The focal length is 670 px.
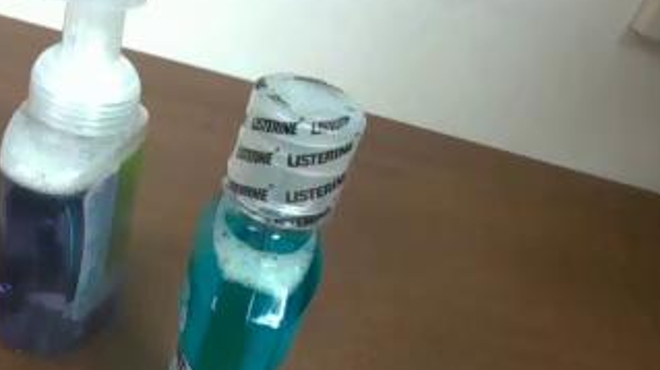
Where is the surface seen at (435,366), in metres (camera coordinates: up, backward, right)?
(-0.102, -0.376, 0.058)

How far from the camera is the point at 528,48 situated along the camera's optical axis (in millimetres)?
625

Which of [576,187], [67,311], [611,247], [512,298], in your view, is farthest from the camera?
[576,187]

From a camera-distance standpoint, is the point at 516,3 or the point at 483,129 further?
the point at 483,129

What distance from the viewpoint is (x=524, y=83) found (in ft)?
2.105

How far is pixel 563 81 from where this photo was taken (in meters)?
0.644

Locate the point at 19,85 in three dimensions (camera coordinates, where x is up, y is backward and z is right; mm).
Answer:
(74, -483, -230)

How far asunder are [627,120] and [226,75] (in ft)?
1.263

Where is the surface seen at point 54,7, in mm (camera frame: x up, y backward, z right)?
(155, -572, -239)

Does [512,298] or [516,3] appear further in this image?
[516,3]

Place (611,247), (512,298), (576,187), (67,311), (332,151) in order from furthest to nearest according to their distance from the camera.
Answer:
(576,187)
(611,247)
(512,298)
(67,311)
(332,151)

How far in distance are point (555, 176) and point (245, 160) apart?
53.9 cm

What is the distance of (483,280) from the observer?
47.0 centimetres

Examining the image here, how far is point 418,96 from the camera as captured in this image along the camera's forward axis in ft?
2.102

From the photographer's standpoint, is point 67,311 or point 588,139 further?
point 588,139

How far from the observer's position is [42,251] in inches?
10.29

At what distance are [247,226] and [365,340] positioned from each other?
0.689ft

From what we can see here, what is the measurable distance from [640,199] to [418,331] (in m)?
0.387

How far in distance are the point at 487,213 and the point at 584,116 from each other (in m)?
0.183

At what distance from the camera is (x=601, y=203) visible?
2.122 feet

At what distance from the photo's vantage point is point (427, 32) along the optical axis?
1.998 ft

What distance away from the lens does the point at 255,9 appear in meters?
0.586

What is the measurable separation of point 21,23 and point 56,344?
14.98 inches
